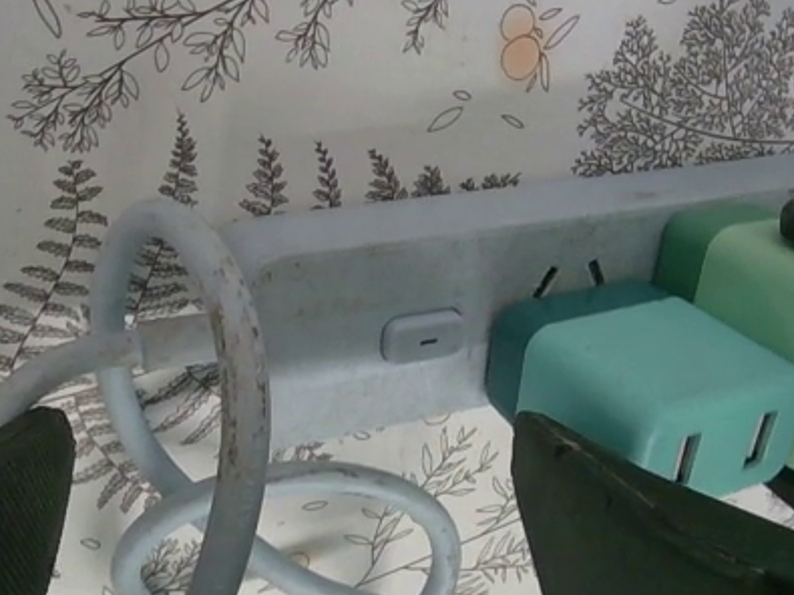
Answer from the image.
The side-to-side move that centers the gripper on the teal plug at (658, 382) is 2.5 inches right.
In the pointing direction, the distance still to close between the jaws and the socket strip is 0.9 inches.
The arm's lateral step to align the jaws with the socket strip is 0.7 inches right.
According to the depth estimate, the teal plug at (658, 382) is 5.4 inches from the camera.
